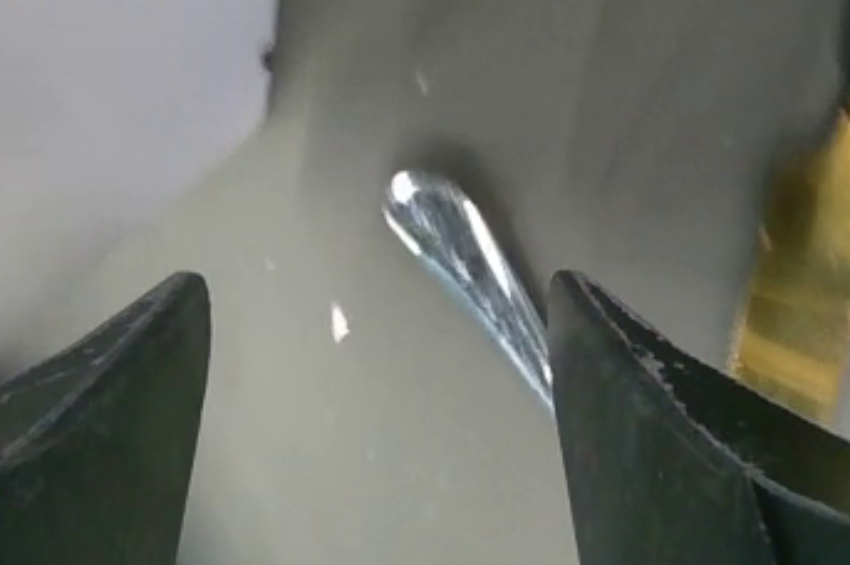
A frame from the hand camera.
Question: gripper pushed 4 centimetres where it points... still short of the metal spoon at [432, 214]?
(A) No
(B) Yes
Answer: (A) No

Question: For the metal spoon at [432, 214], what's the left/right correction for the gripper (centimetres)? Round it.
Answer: right by 1 centimetre

